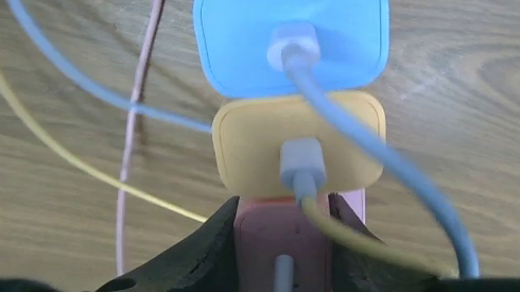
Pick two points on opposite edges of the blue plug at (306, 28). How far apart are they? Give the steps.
Actual size ~ 4.6 cm
Opposite edges: (195, 39), (388, 21)
Size in pixels = sqrt((388 - 195)**2 + (39 - 21)**2) = 194 px
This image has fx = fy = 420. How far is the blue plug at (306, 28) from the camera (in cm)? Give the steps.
Depth = focal length * actual size / size in pixels = 420 * 4.6 / 194 = 10.0 cm
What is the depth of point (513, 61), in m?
0.168
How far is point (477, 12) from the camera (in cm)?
15.9
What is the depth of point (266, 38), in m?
0.098
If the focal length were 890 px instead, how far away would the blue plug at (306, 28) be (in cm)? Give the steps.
Depth = focal length * actual size / size in pixels = 890 * 4.6 / 194 = 21.1 cm
